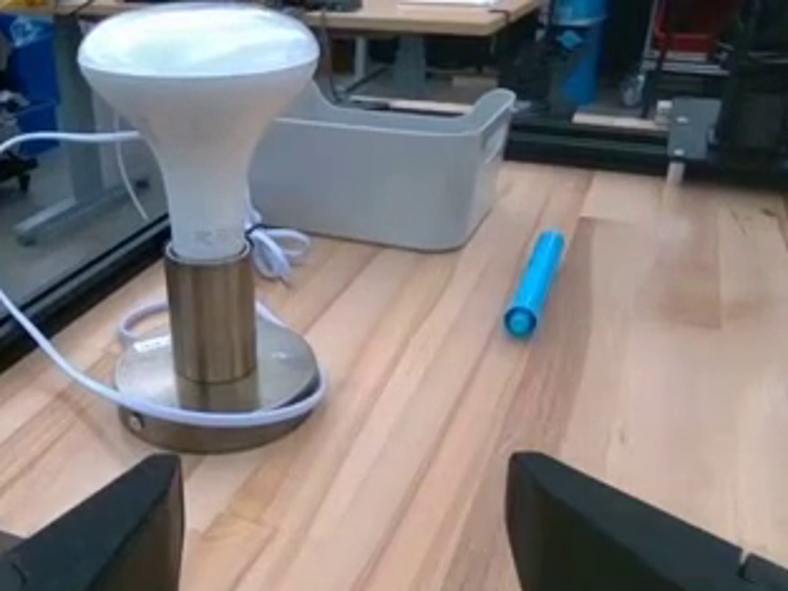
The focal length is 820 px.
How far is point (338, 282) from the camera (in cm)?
51.3
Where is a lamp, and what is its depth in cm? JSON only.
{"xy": [197, 69], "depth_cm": 29.2}
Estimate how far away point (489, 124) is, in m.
0.53
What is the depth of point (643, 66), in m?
3.97
